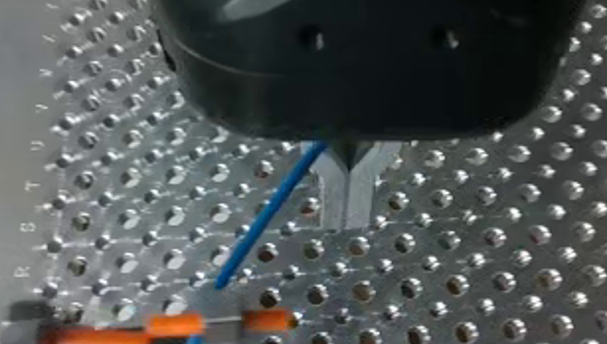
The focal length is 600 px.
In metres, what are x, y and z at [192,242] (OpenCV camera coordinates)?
(-0.048, 0.030, 0.258)

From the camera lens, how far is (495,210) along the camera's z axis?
268mm

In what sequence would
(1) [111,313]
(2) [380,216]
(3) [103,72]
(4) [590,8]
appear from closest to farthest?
(1) [111,313] → (2) [380,216] → (3) [103,72] → (4) [590,8]

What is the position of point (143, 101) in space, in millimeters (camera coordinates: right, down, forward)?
(-77, -34, 288)

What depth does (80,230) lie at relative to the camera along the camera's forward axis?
0.26 m

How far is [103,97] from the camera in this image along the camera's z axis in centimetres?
28.8

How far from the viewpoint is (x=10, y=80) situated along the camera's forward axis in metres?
0.29

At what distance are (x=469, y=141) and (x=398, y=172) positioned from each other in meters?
0.04

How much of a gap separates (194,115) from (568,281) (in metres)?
0.18

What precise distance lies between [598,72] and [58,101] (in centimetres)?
26.3

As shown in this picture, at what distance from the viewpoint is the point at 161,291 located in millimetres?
248

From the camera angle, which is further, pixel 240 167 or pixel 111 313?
pixel 240 167

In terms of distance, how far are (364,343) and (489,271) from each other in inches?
2.44

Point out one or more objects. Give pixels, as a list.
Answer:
- orange clip [171, 329]

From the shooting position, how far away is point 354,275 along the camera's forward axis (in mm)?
253

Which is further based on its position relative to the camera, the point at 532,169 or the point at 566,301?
the point at 532,169

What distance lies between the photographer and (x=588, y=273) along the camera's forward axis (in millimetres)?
256

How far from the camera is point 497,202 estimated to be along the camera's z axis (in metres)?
0.27
